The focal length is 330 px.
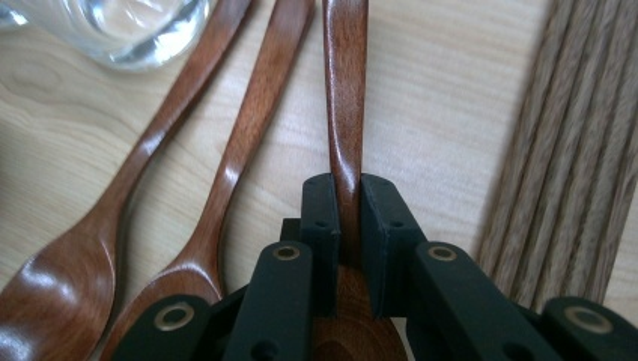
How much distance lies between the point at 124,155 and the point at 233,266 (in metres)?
0.066

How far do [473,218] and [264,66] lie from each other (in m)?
0.099

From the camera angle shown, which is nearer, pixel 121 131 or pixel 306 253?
pixel 306 253

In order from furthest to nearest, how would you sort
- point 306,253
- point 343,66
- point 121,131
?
1. point 121,131
2. point 343,66
3. point 306,253

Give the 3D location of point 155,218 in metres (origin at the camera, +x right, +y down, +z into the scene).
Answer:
(-0.064, 0.015, 0.129)

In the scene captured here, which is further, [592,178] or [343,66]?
[592,178]

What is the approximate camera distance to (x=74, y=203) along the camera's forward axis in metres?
0.133

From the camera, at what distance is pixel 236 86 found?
13.5 centimetres

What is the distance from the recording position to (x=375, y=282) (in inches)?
3.09

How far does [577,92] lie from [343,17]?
0.092 m

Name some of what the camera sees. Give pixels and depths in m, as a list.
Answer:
- ridged brown strip (572, 167): 0.114 m
- brown wooden spoon (346, 98): 0.091 m

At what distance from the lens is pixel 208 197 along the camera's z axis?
11.9cm

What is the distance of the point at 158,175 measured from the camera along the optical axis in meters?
0.132

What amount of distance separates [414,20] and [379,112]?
0.042 metres

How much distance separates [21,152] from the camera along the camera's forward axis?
13.9 centimetres

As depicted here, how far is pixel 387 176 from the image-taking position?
0.124 meters

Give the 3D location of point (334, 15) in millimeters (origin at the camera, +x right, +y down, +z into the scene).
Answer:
(5, -46, 91)

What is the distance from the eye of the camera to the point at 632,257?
0.111 meters
